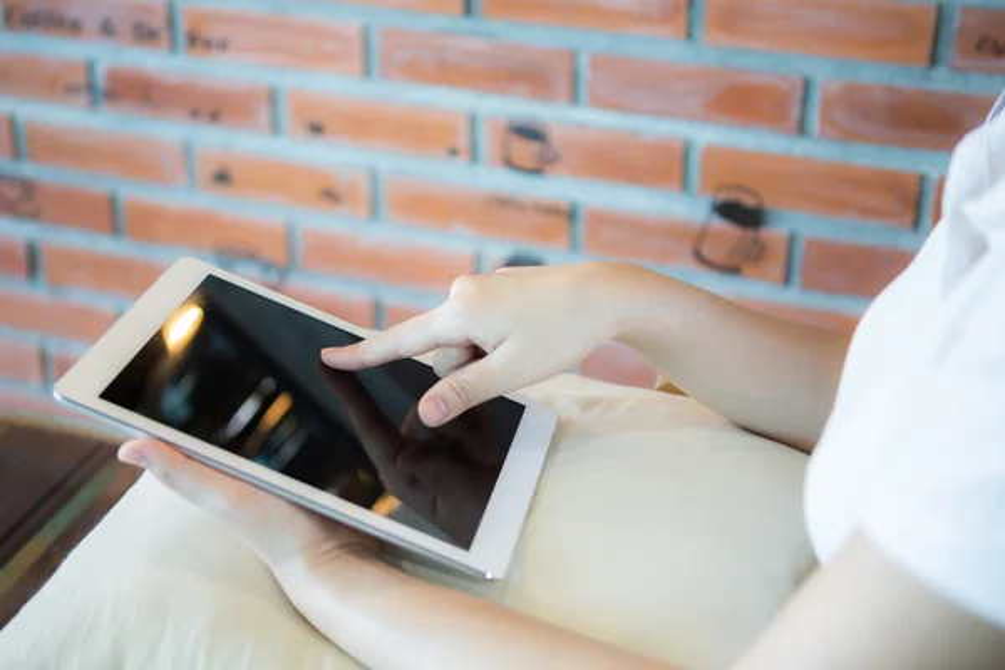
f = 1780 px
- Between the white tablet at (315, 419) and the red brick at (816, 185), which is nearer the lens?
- I'd say the white tablet.
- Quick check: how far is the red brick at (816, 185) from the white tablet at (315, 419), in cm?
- Just about 51.5 cm.
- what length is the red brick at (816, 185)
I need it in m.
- close to 0.161 m
